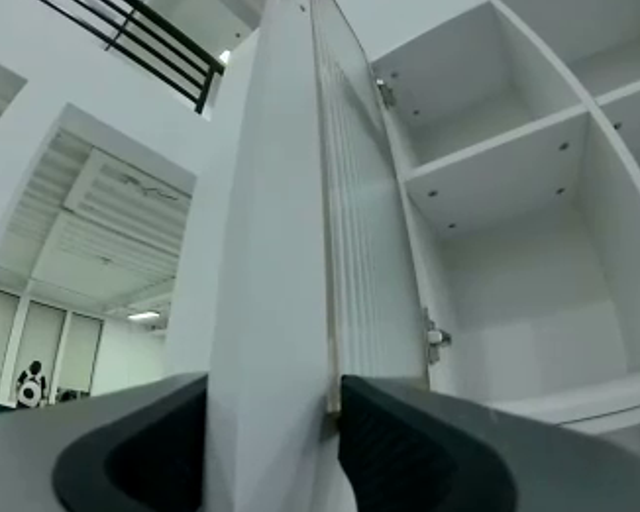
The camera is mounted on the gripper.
The spot at (97, 204) has a depth from the camera of 1943mm.
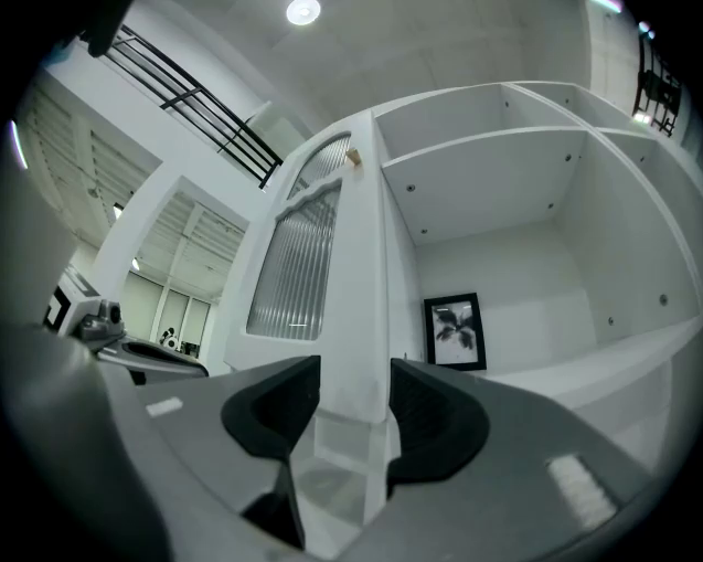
The spot at (334, 405) has a depth from the camera of 115mm.
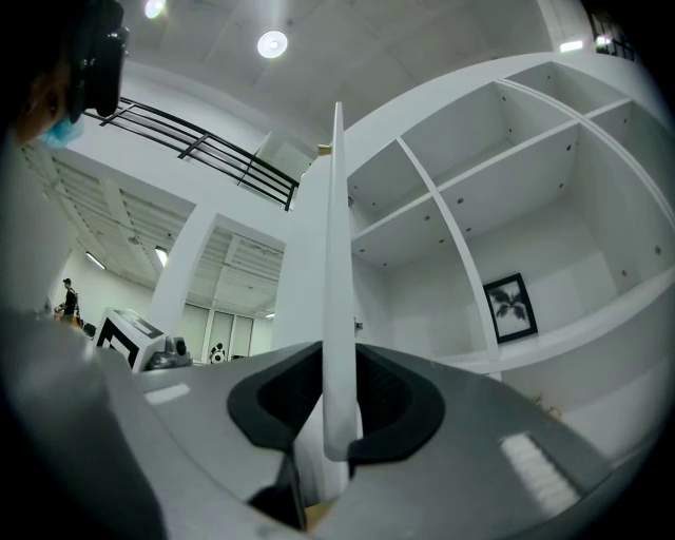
The spot at (325, 167) has a depth from the camera of 1645mm.
